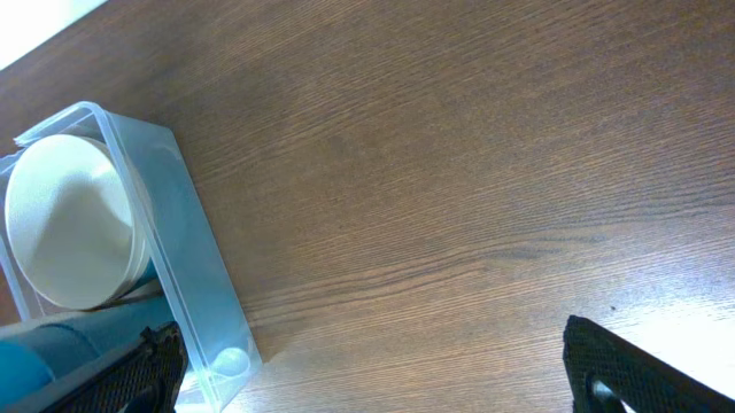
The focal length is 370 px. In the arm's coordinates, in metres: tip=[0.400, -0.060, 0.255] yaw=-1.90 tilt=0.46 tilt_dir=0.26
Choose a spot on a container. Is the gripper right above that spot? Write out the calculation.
Container: pixel (202, 299)
Spot straight below the gripper: (440, 230)
Error right in the picture: about -0.219 m
Error up in the picture: about -0.068 m
Picture right, in the arm's axes = (cos(yaw), sin(yaw)) = (cos(-1.90), sin(-1.90)) = (-0.323, -0.946)
Picture up, in the arm's axes = (-sin(yaw), cos(yaw)) = (0.946, -0.323)
Move = error right * picture right + error up * picture up = -0.219 * (-0.323, -0.946) + (-0.068) * (0.946, -0.323) = (0.006, 0.229) m
Target = tip + move = (0.400, -0.060) + (0.006, 0.229) = (0.406, 0.169) m
Distance to move = sqrt(0.006^2 + 0.229^2) = 0.229 m
Lined up (within 0.02 m)? 0.229 >= 0.02, so no
